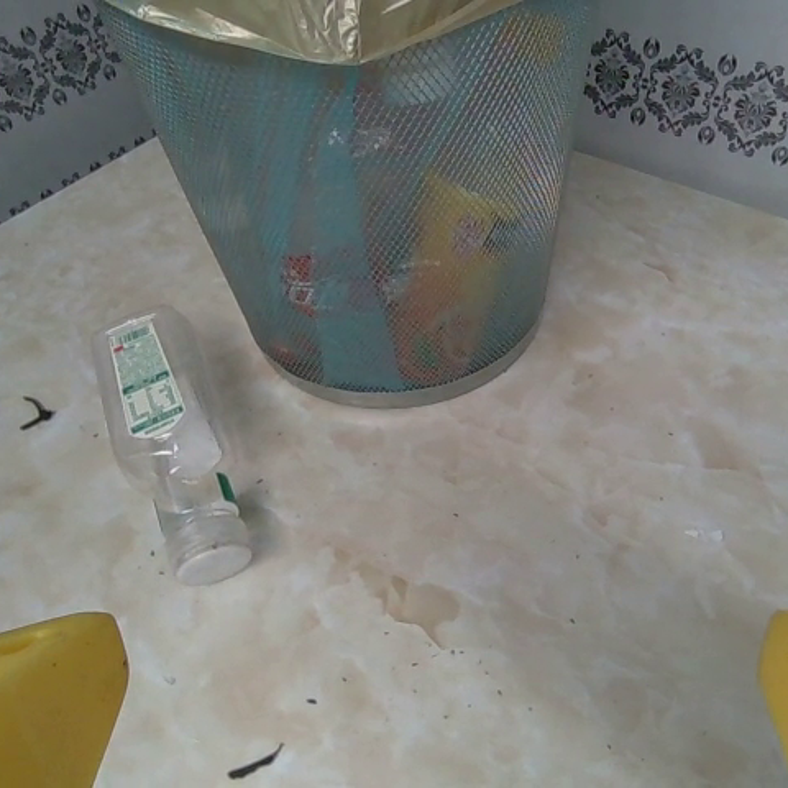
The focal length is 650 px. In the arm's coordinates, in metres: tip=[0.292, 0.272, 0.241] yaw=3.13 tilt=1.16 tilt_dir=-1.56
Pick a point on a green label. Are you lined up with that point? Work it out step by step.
Green label: pixel (151, 398)
Spot straight below the gripper: below the image
Error right in the image: about -0.165 m
Error up in the image: about 0.197 m
Image right, in the arm's axes = (cos(yaw), sin(yaw)) = (cos(3.13), sin(3.13)) = (-1.000, 0.012)
Image up, in the arm's axes = (-sin(yaw), cos(yaw)) = (-0.012, -1.000)
Move = error right * image right + error up * image up = -0.165 * (-1.000, 0.012) + 0.197 * (-0.012, -1.000) = (0.163, -0.199) m
Target = tip + move = (0.292, 0.272) + (0.163, -0.199) = (0.455, 0.073) m
Distance to move = sqrt(0.163^2 + (-0.199)^2) = 0.257 m
Lined up (within 0.02 m)? 0.257 >= 0.02, so no
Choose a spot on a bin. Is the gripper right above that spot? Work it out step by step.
Bin: pixel (370, 179)
Spot straight below the gripper: below the image
Error right in the image: about -0.032 m
Error up in the image: about 0.217 m
Image right, in the arm's axes = (cos(yaw), sin(yaw)) = (cos(3.13), sin(3.13)) = (-1.000, 0.012)
Image up, in the arm's axes = (-sin(yaw), cos(yaw)) = (-0.012, -1.000)
Move = error right * image right + error up * image up = -0.032 * (-1.000, 0.012) + 0.217 * (-0.012, -1.000) = (0.029, -0.217) m
Target = tip + move = (0.292, 0.272) + (0.029, -0.217) = (0.321, 0.055) m
Distance to move = sqrt(0.029^2 + (-0.217)^2) = 0.219 m
Lined up (within 0.02 m)? 0.219 >= 0.02, so no
